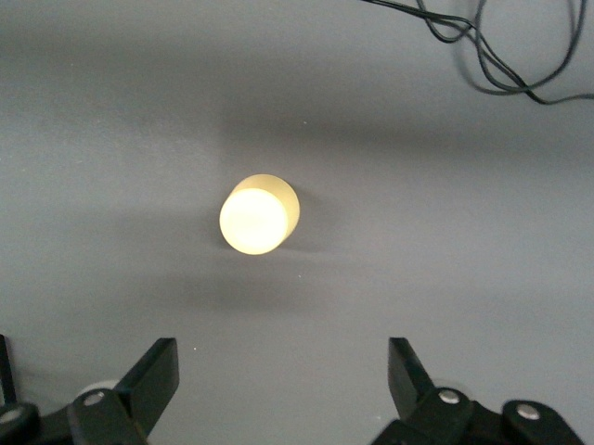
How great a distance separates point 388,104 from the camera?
372mm

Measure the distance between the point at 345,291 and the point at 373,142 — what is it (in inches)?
6.56

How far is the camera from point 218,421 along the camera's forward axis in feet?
1.421

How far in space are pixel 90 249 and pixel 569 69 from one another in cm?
54.6

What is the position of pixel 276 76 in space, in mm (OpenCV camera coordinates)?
(-24, -152, 368)

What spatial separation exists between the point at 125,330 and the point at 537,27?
0.551 meters

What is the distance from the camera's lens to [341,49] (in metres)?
0.363

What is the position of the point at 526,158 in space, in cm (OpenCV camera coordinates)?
(24.3, -7.0, 38.1)

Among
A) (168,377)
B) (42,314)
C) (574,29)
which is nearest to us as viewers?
(168,377)

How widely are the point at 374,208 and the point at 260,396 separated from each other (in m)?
0.260

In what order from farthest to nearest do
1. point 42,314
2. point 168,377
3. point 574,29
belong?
point 42,314, point 574,29, point 168,377

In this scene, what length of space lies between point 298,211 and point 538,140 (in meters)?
0.266

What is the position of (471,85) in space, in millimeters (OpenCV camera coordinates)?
(178, -143, 369)

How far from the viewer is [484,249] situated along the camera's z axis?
1.302ft

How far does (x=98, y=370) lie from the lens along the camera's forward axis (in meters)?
0.423

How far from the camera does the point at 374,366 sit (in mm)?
420

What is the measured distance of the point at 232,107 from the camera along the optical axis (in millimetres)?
373

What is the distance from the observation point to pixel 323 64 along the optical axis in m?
0.366

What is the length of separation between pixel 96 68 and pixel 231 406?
407 millimetres

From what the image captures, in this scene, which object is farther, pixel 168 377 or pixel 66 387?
pixel 66 387

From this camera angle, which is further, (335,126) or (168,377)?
(335,126)

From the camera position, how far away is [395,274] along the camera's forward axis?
1.318 feet
